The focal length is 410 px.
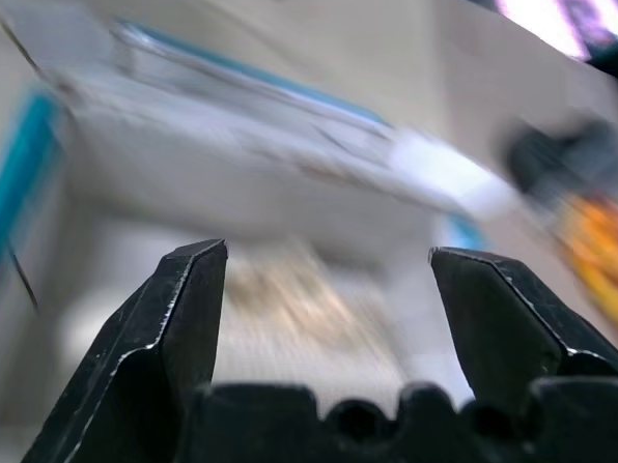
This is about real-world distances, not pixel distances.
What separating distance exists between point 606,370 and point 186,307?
0.211 feet

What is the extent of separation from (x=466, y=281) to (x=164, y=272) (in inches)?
2.37

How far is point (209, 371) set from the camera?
8.1 centimetres

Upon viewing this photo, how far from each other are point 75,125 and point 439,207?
0.553 feet

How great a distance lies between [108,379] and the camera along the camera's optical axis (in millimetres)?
54

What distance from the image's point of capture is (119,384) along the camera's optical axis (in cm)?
5.5

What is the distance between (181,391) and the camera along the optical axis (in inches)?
2.53

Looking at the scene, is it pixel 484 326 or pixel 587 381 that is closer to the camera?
pixel 587 381

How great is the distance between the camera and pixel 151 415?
0.061 m

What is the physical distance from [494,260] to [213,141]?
12.4 centimetres

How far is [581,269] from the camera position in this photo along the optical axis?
382mm

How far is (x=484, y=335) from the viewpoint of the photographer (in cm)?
7.8

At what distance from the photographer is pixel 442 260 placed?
0.321 ft

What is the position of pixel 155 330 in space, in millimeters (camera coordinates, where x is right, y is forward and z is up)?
(-23, 59, -15)

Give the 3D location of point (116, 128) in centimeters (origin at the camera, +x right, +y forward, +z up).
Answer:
(-7.4, 15.6, 4.0)

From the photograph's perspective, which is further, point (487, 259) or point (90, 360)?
point (487, 259)

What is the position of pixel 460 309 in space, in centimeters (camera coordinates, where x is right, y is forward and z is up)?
(3.3, 8.8, -1.7)

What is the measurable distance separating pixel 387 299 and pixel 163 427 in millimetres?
187

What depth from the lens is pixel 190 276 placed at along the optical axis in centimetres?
7.1

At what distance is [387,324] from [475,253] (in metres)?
0.148
